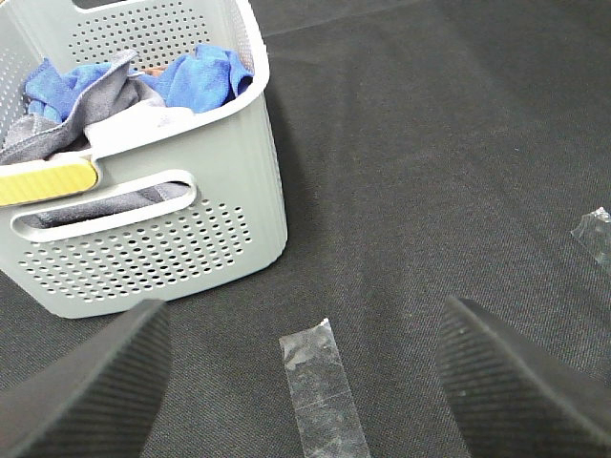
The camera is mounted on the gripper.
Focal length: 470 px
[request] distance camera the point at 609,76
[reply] 0.564 m
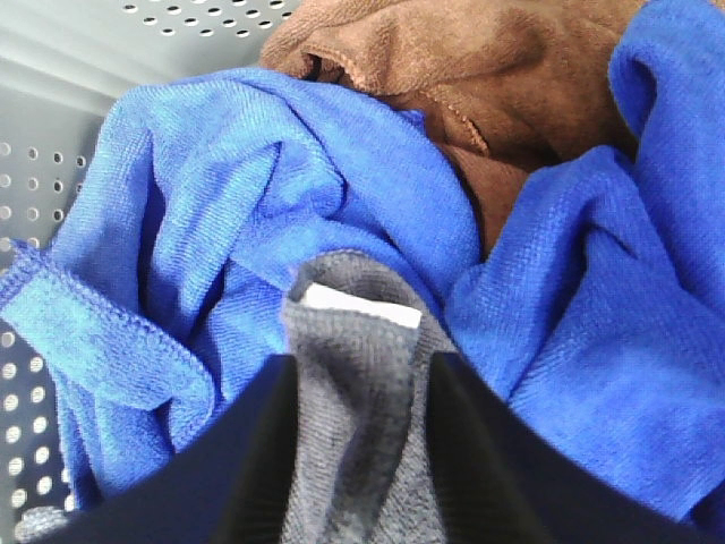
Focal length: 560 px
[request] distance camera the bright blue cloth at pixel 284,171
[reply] 0.176 m
